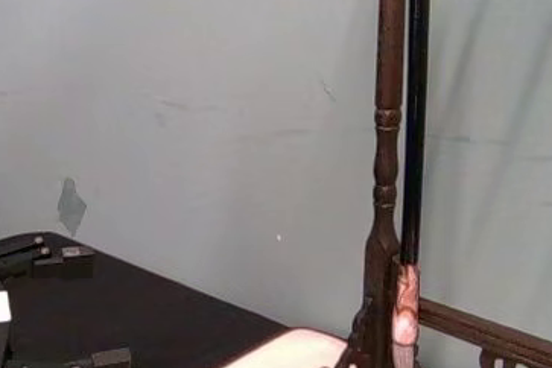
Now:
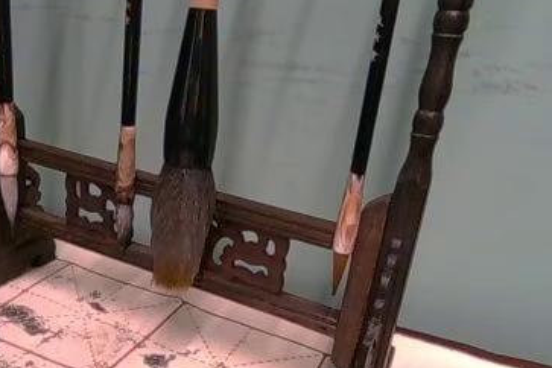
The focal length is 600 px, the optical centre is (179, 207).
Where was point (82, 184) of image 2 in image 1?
[507, 364]
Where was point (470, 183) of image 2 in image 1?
out of view
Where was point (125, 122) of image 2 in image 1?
out of view
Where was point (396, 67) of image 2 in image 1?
out of view
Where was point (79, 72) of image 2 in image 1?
[452, 199]
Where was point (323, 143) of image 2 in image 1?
out of view
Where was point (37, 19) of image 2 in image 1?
hidden
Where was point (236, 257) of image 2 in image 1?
out of view
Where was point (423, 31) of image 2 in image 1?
out of view
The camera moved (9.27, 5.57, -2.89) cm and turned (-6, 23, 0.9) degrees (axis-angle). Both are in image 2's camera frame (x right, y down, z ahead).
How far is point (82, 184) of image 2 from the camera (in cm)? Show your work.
Same point in image 1: (507, 364)
Lens distortion: small
Without the rotation = (507, 364) rotated by (6, -23, -0.9) degrees = (237, 281)
Disparity in x = 237 - 82 = 155 px
Pixels from centre = 237 - 179 = 58 px
Depth = (focal length * move right - pixels from centre * move ahead) / disparity = (600 * 9.27 - 58 * (-2.89)) / 155 = (5562 - (-167.62)) / 155 = 5729.62 / 155 = 37.0 cm
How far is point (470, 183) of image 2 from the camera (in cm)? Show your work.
Same point in image 1: out of view, so can't triangulate
Depth ~ 35.9 cm
